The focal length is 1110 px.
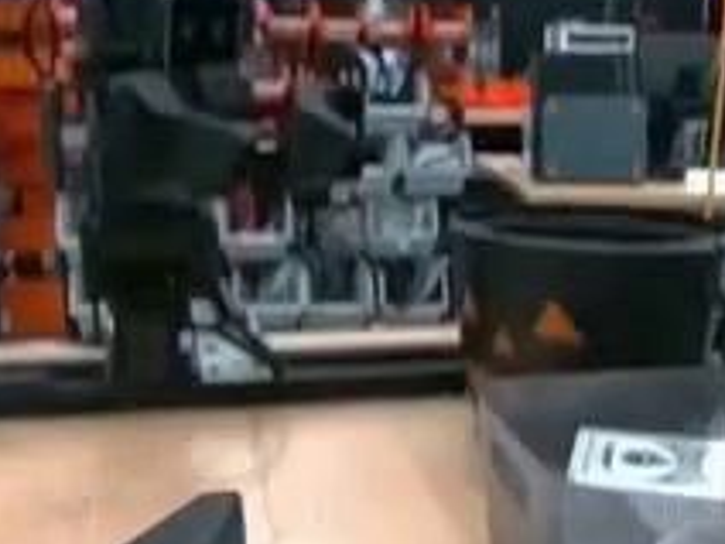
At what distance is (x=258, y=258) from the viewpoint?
2336 millimetres

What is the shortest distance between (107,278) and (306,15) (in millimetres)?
1549

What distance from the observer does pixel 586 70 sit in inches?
96.85

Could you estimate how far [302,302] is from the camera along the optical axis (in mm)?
2328

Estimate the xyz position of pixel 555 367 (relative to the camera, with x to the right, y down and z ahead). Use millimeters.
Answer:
(109, 54, 620)

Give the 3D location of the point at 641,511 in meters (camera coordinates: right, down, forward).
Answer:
(0.110, 0.095, 0.429)

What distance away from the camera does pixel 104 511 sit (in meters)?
0.581

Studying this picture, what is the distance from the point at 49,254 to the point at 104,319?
75.03 inches

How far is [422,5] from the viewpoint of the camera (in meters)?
2.255

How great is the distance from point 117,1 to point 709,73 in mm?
2334

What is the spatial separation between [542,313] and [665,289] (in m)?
0.069

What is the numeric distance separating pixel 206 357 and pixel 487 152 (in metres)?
1.980

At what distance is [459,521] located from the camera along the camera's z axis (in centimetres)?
56.5

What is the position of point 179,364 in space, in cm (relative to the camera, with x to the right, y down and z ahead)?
(-11.9, 6.1, 73.4)

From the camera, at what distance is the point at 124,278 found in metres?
0.732

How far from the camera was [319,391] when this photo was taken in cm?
74.8

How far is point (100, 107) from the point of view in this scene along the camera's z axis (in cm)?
55.2
